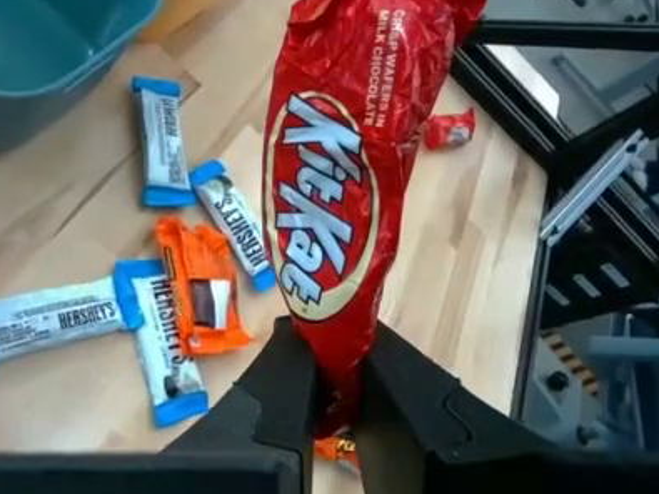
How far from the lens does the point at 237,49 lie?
436 millimetres

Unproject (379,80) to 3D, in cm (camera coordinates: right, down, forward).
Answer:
(0.7, -2.3, 7.7)

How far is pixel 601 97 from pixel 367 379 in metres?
3.735

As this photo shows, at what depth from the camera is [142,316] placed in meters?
0.295

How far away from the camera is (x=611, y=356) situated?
4.424 feet

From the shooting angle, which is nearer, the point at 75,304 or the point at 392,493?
the point at 392,493

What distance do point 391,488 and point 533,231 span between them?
1.906ft

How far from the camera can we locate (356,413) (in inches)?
3.41

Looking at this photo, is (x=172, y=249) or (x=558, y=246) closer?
(x=172, y=249)

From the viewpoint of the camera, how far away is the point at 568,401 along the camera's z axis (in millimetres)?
1858

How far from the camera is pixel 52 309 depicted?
0.856 feet

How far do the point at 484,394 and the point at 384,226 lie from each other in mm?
415

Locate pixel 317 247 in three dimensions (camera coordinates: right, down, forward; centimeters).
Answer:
(-0.2, 0.0, 8.4)

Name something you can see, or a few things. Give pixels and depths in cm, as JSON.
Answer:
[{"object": "KitKat wrapper", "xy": [329, 337], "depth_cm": 8.6}, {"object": "red KitKat candy", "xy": [346, 157], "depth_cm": 8.0}]

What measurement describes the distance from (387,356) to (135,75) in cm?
32.3

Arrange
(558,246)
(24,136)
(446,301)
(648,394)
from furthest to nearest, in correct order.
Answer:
(648,394) → (558,246) → (446,301) → (24,136)

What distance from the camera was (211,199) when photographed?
1.151 feet

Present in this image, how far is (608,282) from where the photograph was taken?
0.746 meters
